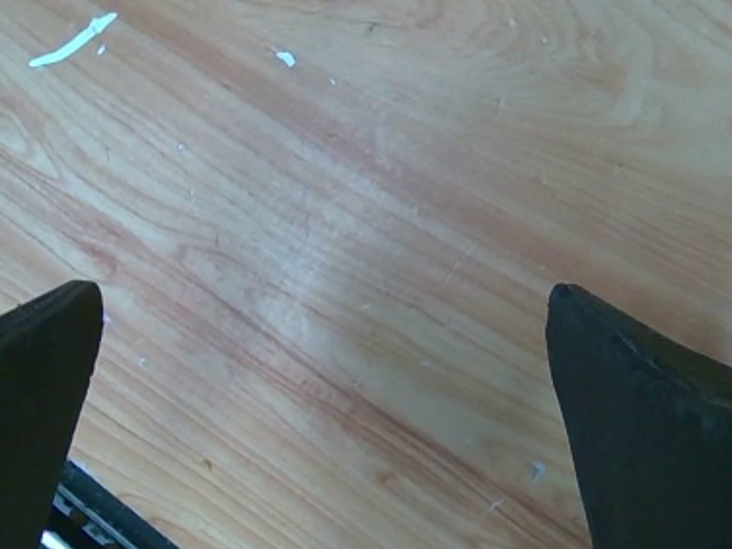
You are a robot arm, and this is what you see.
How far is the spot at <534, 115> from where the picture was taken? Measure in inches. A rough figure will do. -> It's about 7 inches away.
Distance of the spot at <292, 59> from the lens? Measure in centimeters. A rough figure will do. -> I'd say 21 centimeters.
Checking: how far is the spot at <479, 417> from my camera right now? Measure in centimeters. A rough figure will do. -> About 20 centimeters from the camera.
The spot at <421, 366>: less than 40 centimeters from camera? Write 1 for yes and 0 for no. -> 1
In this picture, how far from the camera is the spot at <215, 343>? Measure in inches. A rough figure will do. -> 9 inches.
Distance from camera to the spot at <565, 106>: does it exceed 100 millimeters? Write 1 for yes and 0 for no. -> 1
